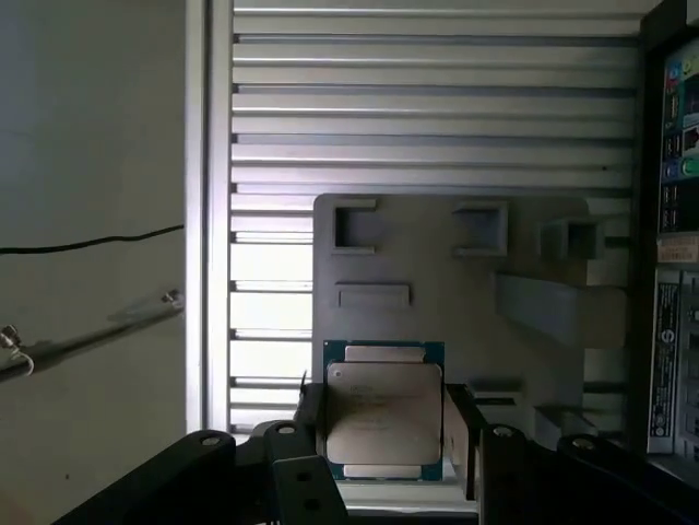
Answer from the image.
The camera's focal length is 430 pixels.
1. what is distance of the grey fixture @ (438, 264) to the camera
Use mm. Format: JSON
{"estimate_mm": 341}
2. Estimate the true distance between the slatted table @ (438, 108) and the grey fixture @ (438, 264). Use mm. Format: JSON
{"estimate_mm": 124}
3. the cpu @ (384, 410) further from lens than the slatted table @ (438, 108)
Format: JSON
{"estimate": false}
4. Could you estimate how far point (525, 241) is from the camera? Use mm. Format: JSON
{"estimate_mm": 340}
